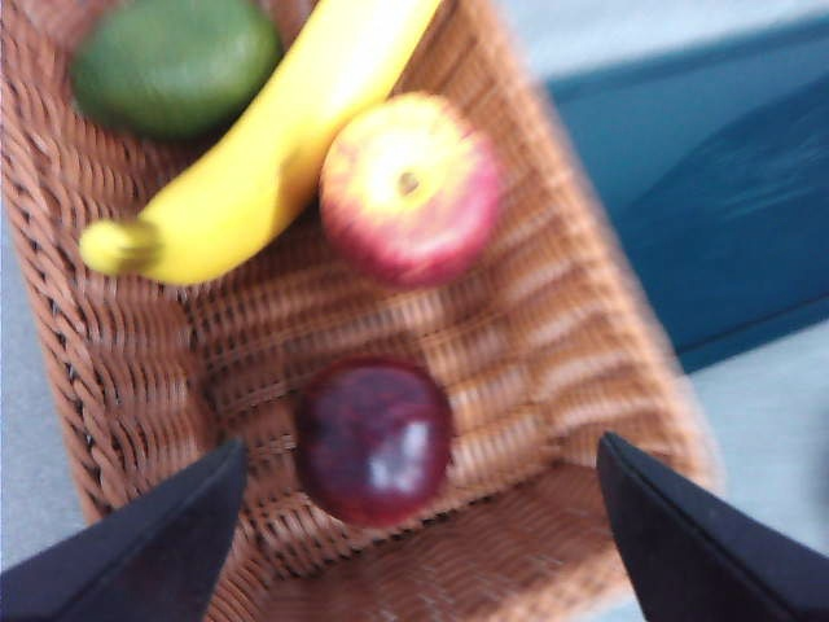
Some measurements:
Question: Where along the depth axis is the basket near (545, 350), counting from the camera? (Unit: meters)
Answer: Approx. 0.251 meters

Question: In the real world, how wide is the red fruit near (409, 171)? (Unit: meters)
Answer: Approx. 0.066 meters

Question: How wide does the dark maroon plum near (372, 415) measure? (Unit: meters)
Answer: Approx. 0.052 meters

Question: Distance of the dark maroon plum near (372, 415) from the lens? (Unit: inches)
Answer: Approx. 7.6 inches

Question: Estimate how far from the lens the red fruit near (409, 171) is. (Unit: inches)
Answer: Approx. 8.5 inches

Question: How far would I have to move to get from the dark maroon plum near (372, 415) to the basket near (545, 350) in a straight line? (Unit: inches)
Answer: Approx. 3.6 inches

